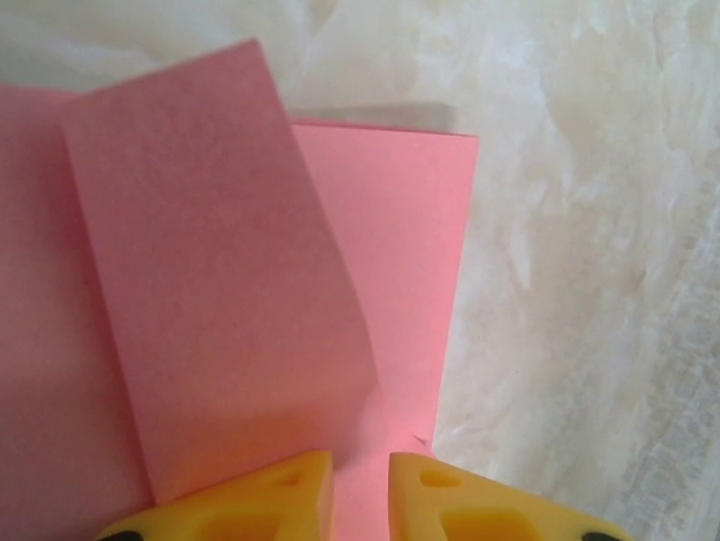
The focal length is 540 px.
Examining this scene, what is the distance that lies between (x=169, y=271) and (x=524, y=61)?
0.273ft

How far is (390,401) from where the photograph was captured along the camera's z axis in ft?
0.363

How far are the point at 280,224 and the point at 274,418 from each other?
0.033 metres

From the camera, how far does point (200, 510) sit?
6.9 centimetres

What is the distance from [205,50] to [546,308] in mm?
110

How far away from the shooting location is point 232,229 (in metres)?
0.081

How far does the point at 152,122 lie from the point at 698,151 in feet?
0.695

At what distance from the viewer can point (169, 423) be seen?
0.246 ft

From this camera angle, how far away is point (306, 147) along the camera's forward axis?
0.273 ft

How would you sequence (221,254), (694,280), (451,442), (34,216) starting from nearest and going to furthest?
(34,216), (221,254), (451,442), (694,280)

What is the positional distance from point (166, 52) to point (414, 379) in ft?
0.256

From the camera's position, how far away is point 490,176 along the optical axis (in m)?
0.112

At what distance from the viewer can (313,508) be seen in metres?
0.069

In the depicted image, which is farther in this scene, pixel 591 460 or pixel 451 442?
pixel 591 460

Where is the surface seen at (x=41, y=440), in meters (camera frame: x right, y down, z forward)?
(-0.036, 0.019, 0.060)

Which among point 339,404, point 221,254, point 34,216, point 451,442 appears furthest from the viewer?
point 451,442

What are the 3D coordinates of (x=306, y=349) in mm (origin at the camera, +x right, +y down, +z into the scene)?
(-9, 14, 95)

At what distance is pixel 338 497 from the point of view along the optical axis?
0.334 ft

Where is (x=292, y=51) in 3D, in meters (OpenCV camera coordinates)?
(-0.009, -0.029, 0.073)

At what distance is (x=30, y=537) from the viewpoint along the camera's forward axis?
0.062 metres

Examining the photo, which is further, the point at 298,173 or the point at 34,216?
the point at 298,173

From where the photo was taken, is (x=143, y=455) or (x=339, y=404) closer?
(x=143, y=455)

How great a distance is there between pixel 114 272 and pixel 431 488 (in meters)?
0.051
